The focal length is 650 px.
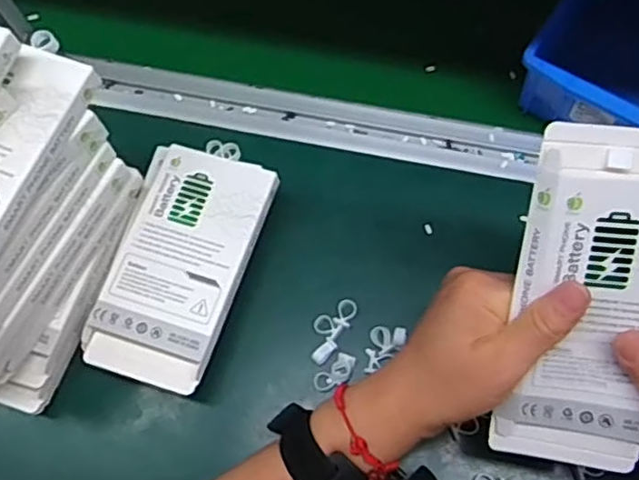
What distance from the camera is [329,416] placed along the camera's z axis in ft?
1.106

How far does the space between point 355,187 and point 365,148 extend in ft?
0.113

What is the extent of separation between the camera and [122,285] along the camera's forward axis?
1.373 feet

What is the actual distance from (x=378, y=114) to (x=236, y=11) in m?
0.495

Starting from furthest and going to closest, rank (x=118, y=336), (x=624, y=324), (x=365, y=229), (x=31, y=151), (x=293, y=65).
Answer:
(x=293, y=65) > (x=365, y=229) > (x=118, y=336) > (x=31, y=151) > (x=624, y=324)

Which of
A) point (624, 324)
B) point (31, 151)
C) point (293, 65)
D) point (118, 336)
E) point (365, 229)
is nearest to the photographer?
point (624, 324)

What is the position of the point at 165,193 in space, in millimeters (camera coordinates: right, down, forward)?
(-101, -31, 440)

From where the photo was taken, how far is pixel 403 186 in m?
0.480

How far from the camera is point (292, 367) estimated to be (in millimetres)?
429

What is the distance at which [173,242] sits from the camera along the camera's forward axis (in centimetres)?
42.8

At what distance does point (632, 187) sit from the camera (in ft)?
0.937

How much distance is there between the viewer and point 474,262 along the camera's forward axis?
1.436ft

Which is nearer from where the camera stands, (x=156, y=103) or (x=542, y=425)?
(x=542, y=425)

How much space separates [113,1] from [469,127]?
2.069ft

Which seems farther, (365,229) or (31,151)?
(365,229)

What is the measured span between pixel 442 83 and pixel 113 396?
34.3 cm

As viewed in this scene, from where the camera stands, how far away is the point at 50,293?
40.1 centimetres

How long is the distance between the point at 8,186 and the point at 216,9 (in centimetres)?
65.6

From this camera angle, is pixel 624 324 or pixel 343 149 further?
pixel 343 149

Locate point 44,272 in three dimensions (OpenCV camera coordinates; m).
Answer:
(-0.157, 0.019, 0.386)

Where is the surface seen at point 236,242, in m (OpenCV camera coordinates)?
(-0.053, 0.002, 0.424)

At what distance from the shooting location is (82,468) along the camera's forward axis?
1.395 feet

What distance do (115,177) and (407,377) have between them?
21.9 centimetres
